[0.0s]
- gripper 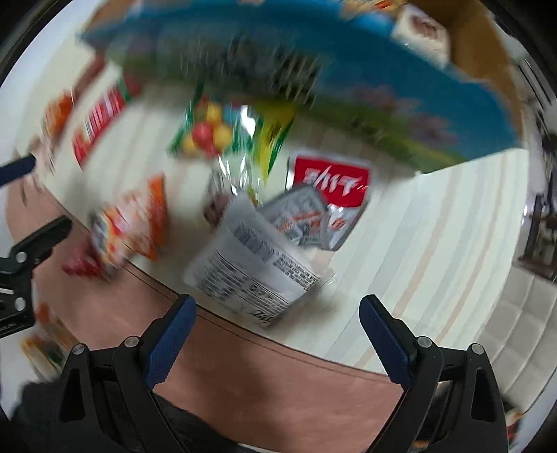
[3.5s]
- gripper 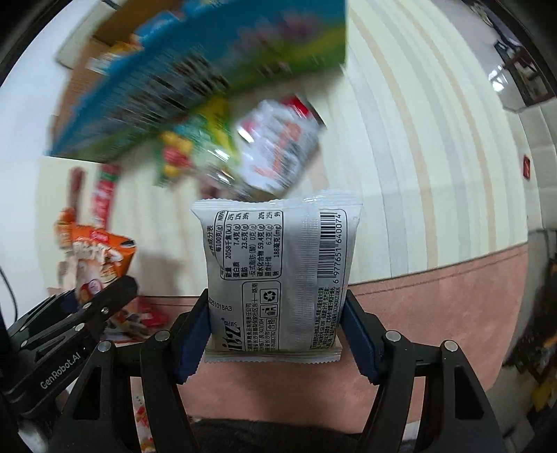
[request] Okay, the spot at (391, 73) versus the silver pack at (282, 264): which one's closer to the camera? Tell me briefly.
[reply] The silver pack at (282, 264), by the look of it.
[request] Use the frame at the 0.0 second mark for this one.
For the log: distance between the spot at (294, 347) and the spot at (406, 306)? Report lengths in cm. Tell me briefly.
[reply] Around 14.0 cm, point to point.
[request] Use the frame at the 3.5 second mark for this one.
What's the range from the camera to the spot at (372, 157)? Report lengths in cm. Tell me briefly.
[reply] The depth is 17.6 cm.
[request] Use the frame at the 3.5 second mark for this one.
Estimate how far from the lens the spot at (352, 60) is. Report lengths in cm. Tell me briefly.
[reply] Approximately 16.4 cm.
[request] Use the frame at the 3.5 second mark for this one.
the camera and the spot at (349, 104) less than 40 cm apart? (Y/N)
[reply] Y
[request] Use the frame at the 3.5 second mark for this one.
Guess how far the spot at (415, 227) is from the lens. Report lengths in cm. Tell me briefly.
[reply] I'd estimate 17.4 cm.
